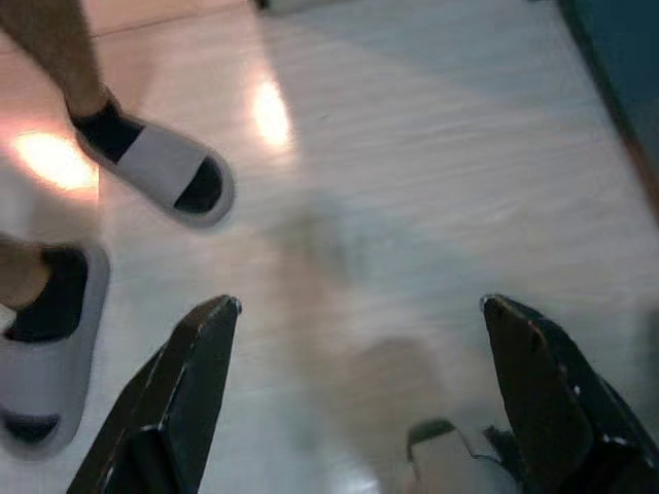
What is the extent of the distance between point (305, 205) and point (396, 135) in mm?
170

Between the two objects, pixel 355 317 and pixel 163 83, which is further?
pixel 163 83

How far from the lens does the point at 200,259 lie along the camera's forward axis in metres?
0.58

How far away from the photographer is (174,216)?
59.1 cm

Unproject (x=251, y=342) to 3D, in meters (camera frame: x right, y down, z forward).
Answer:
(-0.105, 0.128, 0.544)

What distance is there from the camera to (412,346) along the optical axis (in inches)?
21.04

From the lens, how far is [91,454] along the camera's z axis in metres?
0.06

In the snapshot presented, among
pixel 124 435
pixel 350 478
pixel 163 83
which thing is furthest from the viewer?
pixel 163 83

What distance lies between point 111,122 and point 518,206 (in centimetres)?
56.6

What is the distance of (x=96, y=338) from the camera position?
557 mm

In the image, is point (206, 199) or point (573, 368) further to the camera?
point (206, 199)

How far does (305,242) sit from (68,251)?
0.32 meters

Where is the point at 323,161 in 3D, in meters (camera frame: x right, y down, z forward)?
(-0.012, -0.120, 0.605)

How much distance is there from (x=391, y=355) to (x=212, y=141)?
0.40 metres

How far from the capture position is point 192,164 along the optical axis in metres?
0.57

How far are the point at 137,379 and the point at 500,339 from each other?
8.2 cm

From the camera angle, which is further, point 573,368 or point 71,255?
point 71,255

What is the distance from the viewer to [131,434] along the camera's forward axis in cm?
6.5

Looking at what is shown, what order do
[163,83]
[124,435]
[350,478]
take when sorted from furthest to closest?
[163,83] > [350,478] > [124,435]

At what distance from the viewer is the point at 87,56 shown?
0.50 m

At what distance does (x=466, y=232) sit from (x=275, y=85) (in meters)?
0.36

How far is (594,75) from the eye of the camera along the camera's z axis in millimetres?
620

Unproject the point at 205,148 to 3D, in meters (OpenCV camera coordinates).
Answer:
(-0.182, -0.137, 0.600)
